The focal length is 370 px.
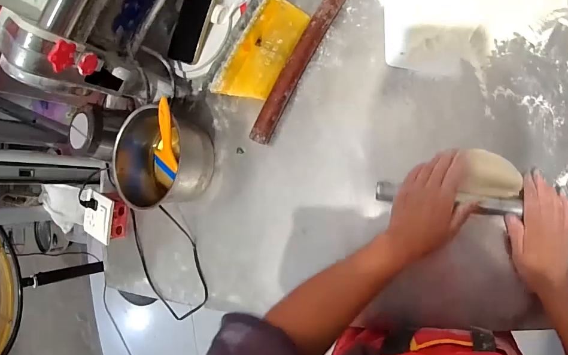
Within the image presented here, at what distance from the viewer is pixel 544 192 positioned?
38.9cm

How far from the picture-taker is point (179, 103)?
0.62m

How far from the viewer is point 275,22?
56.2 centimetres

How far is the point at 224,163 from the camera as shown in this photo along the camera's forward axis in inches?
24.06

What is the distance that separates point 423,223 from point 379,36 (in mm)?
290

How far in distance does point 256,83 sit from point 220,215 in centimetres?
21.6

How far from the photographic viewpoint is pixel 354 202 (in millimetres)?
525

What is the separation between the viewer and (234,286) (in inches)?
23.23

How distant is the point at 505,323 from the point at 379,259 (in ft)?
0.80

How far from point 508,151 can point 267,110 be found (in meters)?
0.36

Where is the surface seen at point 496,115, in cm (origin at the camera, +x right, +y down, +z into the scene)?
(29.1, -9.3, 44.6)

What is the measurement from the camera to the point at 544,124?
418 millimetres

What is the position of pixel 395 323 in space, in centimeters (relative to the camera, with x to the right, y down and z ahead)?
(14.8, 20.5, 46.8)

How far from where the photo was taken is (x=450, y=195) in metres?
0.41

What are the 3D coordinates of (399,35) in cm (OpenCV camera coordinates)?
(15.7, -21.3, 49.6)

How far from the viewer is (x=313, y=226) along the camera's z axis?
528 mm
